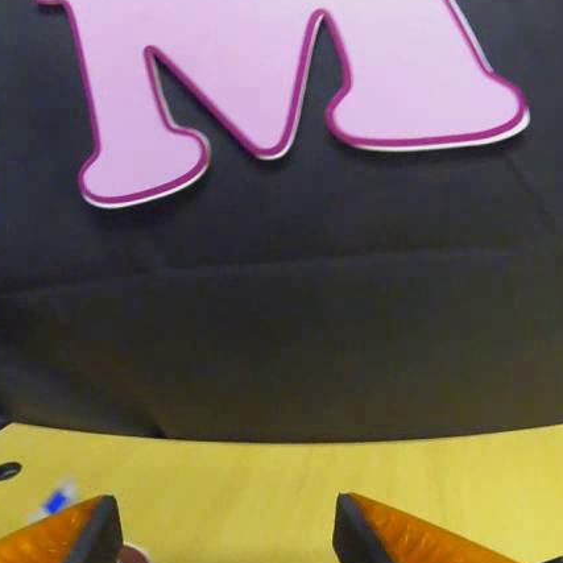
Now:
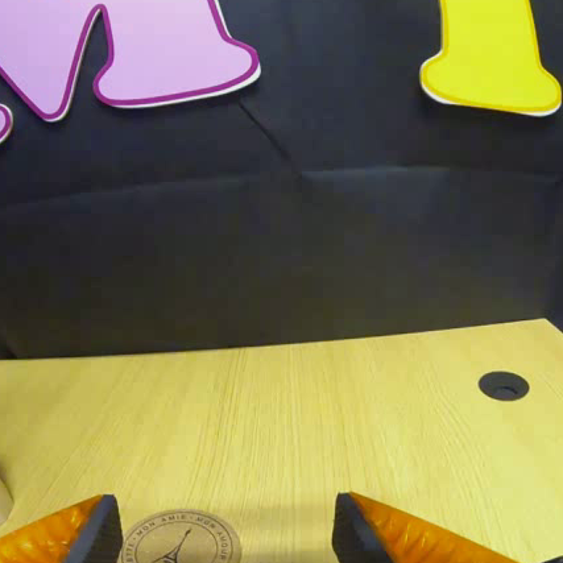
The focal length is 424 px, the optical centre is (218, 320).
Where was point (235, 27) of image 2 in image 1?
[492, 59]
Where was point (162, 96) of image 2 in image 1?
[419, 139]
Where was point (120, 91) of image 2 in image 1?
[364, 127]
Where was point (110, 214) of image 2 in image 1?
[337, 285]
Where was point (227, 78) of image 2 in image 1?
[494, 123]
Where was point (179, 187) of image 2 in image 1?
[430, 256]
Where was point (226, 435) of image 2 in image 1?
hidden
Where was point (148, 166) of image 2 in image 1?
[394, 228]
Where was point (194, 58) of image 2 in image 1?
[452, 94]
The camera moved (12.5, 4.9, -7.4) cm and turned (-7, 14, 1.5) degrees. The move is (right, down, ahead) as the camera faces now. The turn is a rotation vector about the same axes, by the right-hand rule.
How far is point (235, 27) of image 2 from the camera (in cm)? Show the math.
In image 1: (492, 59)
Lens distortion: too large to triangulate
Depth ≈ 29.4 cm
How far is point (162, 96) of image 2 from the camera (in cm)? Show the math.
In image 1: (419, 139)
Lens distortion: too large to triangulate
Depth ≈ 33.5 cm
